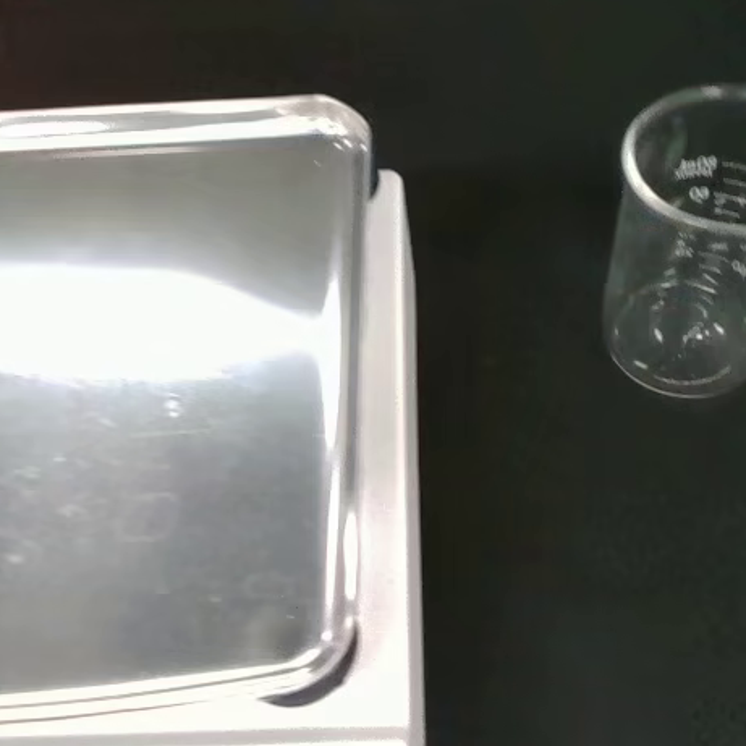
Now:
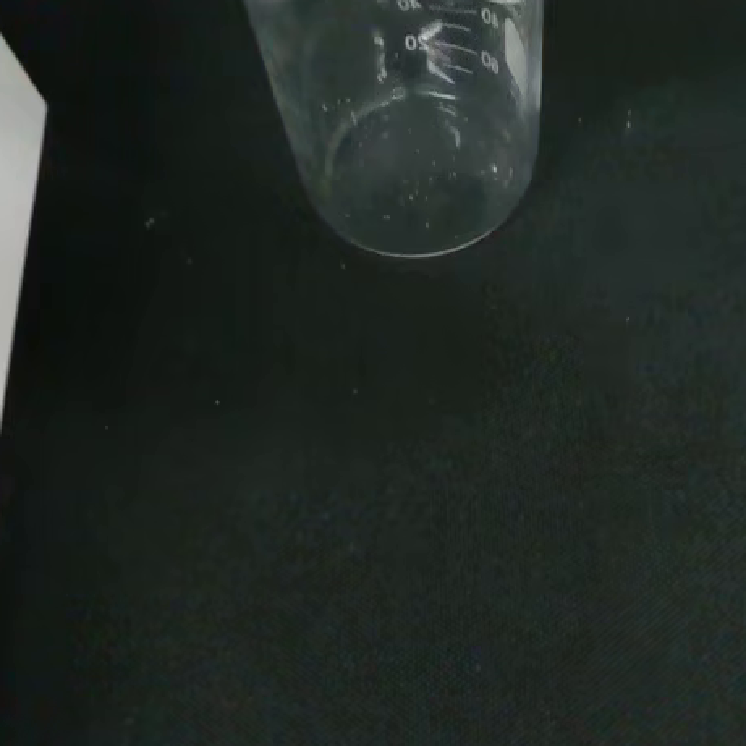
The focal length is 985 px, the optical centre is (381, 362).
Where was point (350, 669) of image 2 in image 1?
[679, 672]
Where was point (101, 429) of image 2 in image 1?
[476, 502]
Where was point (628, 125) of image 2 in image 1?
out of view
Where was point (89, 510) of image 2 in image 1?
[477, 557]
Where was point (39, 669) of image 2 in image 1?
[460, 661]
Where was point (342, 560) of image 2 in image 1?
[662, 600]
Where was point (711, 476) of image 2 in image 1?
out of view
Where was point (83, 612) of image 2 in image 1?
[484, 625]
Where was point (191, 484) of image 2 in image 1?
[547, 543]
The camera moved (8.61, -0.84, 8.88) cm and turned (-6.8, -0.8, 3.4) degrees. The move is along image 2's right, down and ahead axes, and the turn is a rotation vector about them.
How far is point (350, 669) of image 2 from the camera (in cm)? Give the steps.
Match in image 1: (679, 672)
Lens distortion: small
Without the rotation = (679, 672) rotated by (6.8, 0.8, -3.4) degrees = (699, 531)
Shift in x = 699 - 350 = 349 px
Pixels from centre = 699 - 381 = 318 px
Depth = (focal length * move right - pixels from centre * move ahead) / shift = (985 * 8.61 - 318 * 8.88) / 349 = (8480.85 - 2823.84) / 349 = 5657.01 / 349 = 16.2 cm
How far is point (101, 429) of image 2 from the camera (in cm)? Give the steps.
Match in image 1: (476, 502)
Lens distortion: small
Without the rotation = (476, 502) rotated by (6.8, 0.8, -3.4) degrees = (494, 378)
Shift in x = 494 - 101 = 393 px
Pixels from centre = 494 - 381 = 113 px
Depth = (focal length * move right - pixels from centre * move ahead) / shift = (985 * 8.61 - 113 * 8.88) / 393 = (8480.85 - 1003.44) / 393 = 7477.41 / 393 = 19.0 cm
